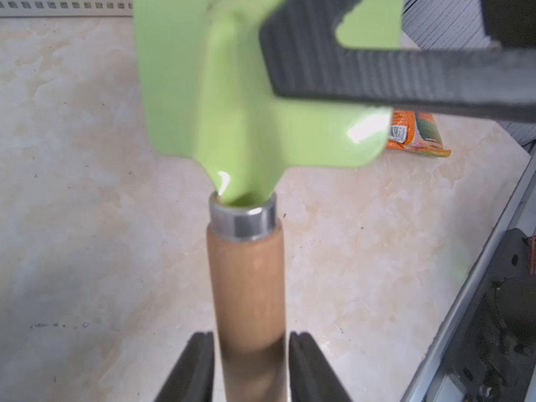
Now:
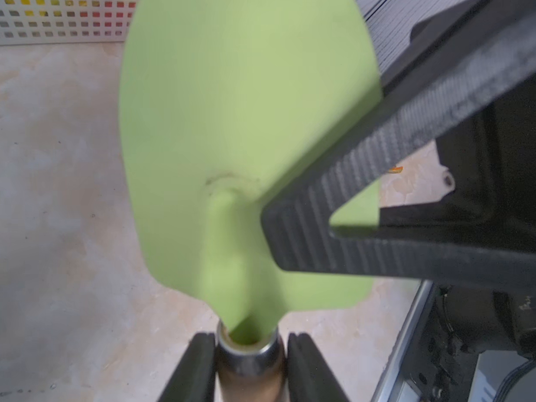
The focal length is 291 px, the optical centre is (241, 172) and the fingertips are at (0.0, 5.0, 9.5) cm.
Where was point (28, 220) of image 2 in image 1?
[72, 172]
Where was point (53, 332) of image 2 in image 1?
[88, 275]
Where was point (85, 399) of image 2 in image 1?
[113, 341]
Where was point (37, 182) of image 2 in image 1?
[82, 138]
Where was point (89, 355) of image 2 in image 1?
[119, 301]
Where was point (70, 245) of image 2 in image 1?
[107, 197]
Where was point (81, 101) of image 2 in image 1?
[124, 68]
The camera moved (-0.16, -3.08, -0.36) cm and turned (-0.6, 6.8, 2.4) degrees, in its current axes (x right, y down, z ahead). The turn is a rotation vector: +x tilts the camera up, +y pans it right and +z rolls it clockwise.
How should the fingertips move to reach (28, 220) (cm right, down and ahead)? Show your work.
Same point in image 1: (72, 172)
Lens distortion: small, but non-square pixels can throw off triangulation
Depth by eye ~ 22.1 cm
Right of the camera ~ -16.3 cm
Down from the camera ~ 3.4 cm
Offset = (right, down, depth) - fingertips = (-16.3, 3.4, 22.1) - (0.0, 5.0, 9.5) = (-16.3, -1.6, 12.6) cm
Between the fingers? no
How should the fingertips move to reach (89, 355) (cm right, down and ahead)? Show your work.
Same point in image 1: (119, 301)
Lens distortion: small
Without the rotation = (119, 301) rotated by (0.6, -6.8, -2.4) degrees = (83, 311)
Shift in y = 311 - 355 = -44 px
Pixels from centre = 311 - 172 = 139 px
Depth = (focal length * move down - pixels from centre * move ahead) / shift = (291 * (-3.08) - 139 * (-0.36)) / (-44) = (-896.28 - (-50.04)) / (-44) = -846.24 / (-44) = 19.2 cm
Right of the camera ~ -10.1 cm
Down from the camera ~ 11.3 cm
Offset = (right, down, depth) - fingertips = (-10.1, 11.3, 19.2) - (0.0, 5.0, 9.5) = (-10.1, 6.3, 9.7) cm
Between the fingers? no
